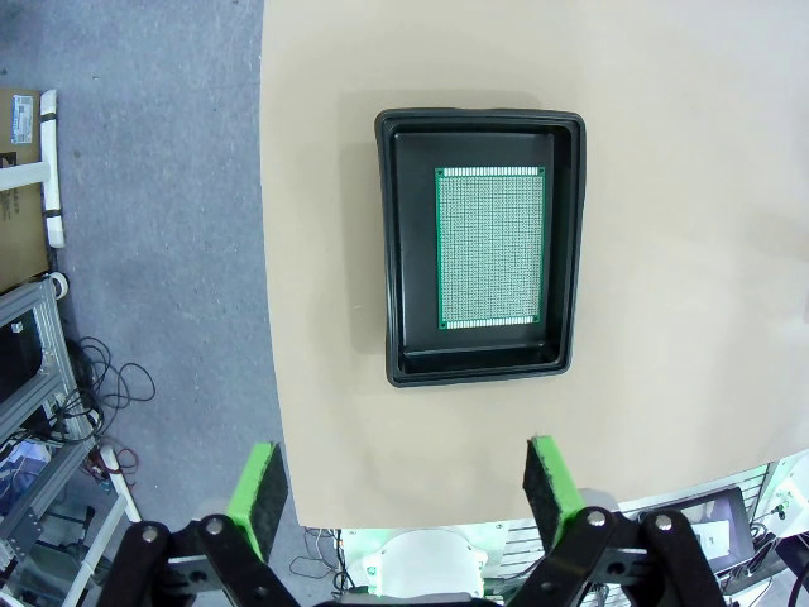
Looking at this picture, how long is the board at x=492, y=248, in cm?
11.9 cm
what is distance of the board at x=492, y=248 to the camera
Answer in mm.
325 mm
